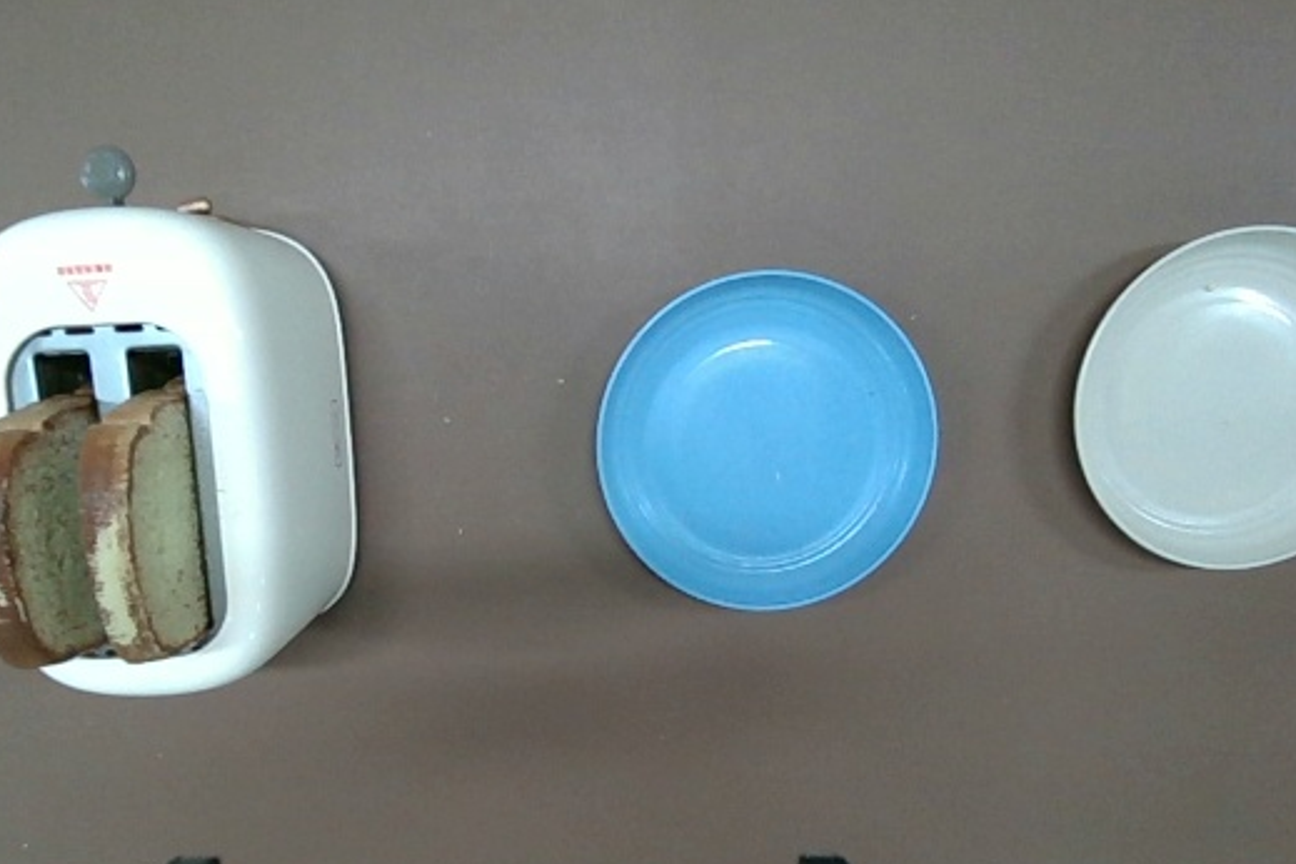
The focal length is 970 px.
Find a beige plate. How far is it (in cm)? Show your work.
Pixel: (1229, 400)
Edges: (1218, 233), (1218, 570)
Apparent span = 570 - 233 = 337 px
Actual span ≈ 19.7 cm
Depth = focal length * actual span / apparent span = 970 * 19.7 / 337 = 56.7 cm
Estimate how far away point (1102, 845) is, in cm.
62.7
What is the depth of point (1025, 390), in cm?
57.6
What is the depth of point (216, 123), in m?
0.553
